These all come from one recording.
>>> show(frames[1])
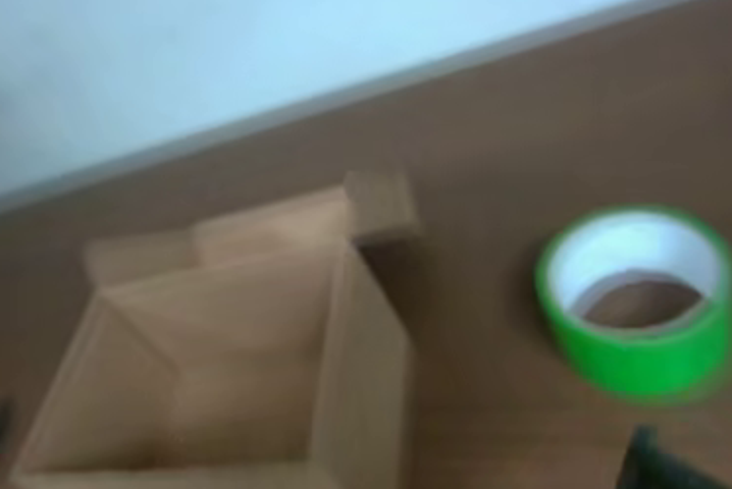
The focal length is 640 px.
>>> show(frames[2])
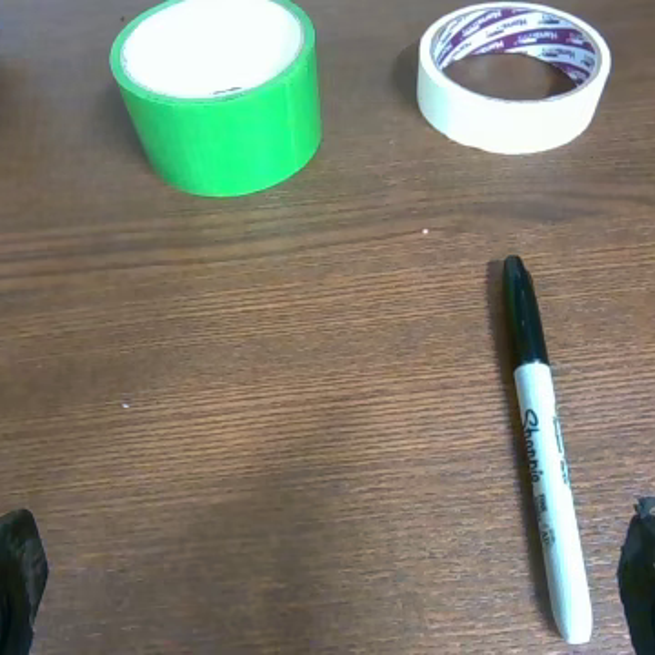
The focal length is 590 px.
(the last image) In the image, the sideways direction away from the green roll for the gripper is right.
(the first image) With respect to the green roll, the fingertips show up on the left side of the frame.
